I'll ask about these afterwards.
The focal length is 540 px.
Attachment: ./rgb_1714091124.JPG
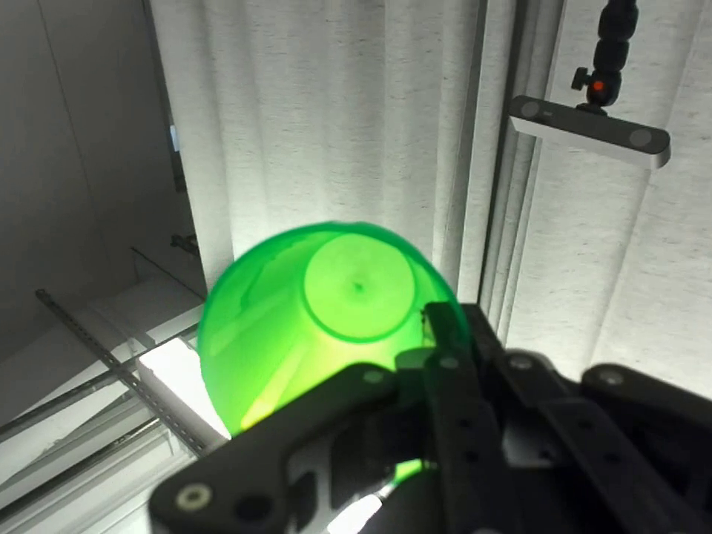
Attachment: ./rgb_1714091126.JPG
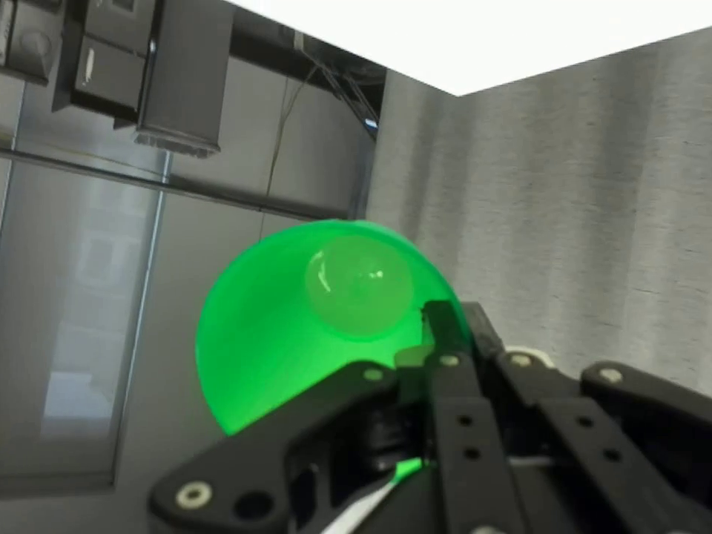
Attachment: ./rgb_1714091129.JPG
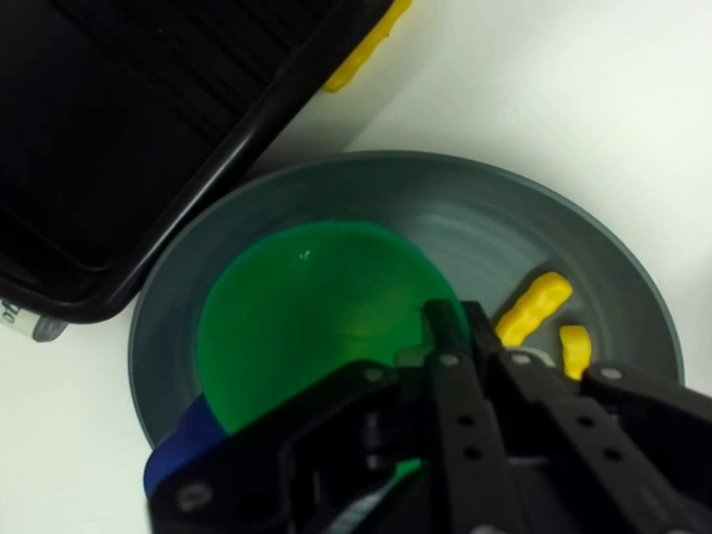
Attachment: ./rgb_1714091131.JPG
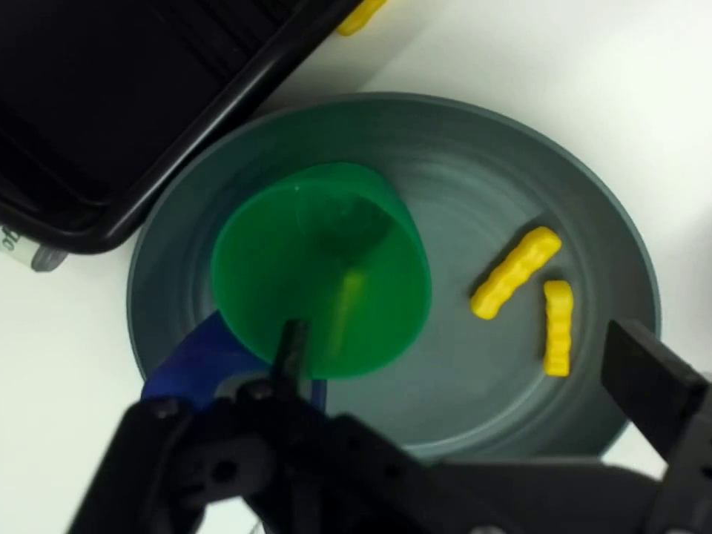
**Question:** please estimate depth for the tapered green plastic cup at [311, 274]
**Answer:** 0.25 metres.

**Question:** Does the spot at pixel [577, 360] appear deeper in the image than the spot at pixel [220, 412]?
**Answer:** Yes.

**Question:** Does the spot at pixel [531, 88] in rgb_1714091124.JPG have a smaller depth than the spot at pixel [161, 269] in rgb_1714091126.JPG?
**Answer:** Yes.

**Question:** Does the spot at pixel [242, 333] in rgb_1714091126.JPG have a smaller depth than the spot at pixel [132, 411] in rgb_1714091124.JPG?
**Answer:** Yes.

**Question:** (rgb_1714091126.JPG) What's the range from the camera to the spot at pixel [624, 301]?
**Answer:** 1.08 metres.

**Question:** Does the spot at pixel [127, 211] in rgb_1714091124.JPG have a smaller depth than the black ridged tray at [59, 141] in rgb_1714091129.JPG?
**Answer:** No.

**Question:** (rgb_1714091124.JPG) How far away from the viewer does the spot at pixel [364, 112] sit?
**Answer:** 1.34 metres.

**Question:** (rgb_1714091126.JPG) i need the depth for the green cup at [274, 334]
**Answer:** 0.20 metres.

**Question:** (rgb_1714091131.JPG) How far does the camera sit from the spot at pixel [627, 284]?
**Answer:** 0.24 metres.

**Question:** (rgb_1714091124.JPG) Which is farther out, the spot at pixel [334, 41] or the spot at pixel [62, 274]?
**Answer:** The spot at pixel [62, 274].

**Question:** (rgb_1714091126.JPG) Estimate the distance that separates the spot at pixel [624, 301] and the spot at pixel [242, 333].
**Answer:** 1.06 metres.

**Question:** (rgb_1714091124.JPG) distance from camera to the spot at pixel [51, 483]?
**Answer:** 2.28 metres.

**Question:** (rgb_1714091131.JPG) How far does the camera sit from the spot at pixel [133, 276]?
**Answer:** 0.25 metres.

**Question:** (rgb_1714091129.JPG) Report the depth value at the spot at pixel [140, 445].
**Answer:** 0.33 metres.

